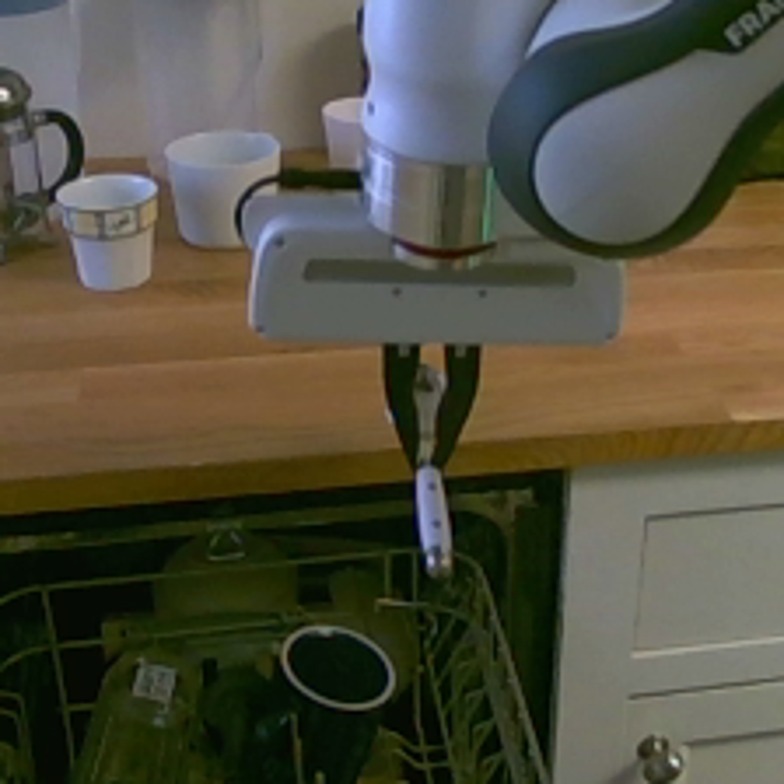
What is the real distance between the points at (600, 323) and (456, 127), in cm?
15.6
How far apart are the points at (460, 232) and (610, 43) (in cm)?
17.1
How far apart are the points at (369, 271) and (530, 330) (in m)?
0.095
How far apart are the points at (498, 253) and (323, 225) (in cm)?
9.3
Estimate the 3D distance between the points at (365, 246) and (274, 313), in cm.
6.5
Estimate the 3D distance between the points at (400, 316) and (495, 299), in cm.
5.2
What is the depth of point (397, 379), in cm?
79.3
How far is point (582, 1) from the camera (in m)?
0.611
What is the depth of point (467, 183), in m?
0.684
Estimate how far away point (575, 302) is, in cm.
75.5
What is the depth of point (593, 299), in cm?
75.4
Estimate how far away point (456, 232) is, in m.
0.699
